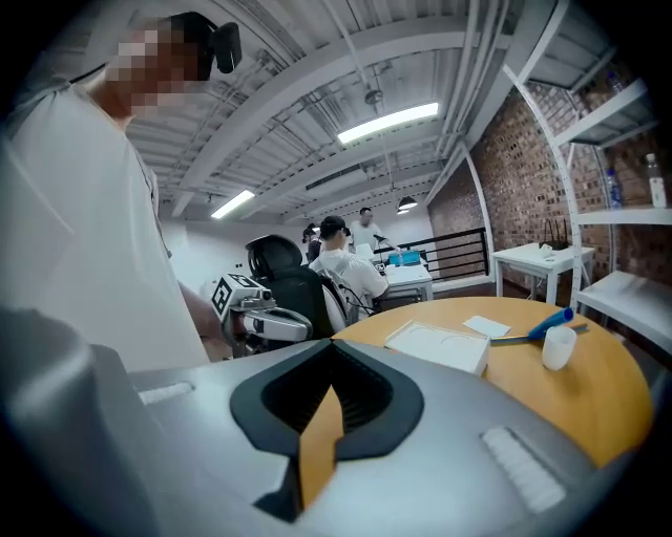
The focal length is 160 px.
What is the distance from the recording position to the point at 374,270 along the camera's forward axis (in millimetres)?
1042

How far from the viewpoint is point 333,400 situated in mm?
321

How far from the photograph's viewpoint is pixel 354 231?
2470mm

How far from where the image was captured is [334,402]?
12.34 inches

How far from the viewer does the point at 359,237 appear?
245.0 cm

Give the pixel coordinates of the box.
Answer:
(442, 345)
